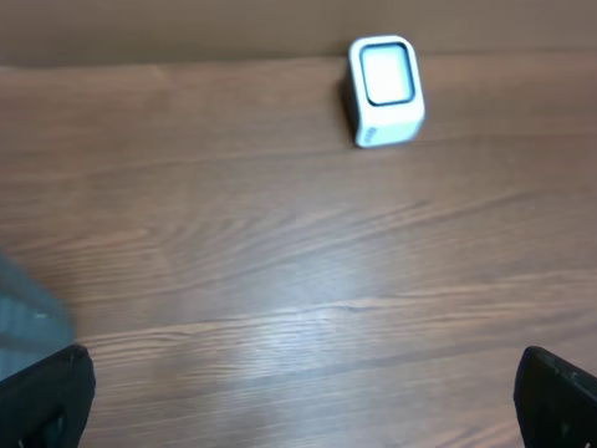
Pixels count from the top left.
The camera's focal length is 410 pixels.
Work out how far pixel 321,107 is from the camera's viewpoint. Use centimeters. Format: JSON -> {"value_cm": 59.5}
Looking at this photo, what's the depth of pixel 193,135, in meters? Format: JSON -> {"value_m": 0.554}
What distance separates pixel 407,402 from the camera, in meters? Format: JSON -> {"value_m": 0.466}
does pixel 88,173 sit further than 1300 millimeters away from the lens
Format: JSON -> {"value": false}
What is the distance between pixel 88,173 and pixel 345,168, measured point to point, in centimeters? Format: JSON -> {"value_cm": 33.8}
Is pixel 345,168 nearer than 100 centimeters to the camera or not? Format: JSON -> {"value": true}
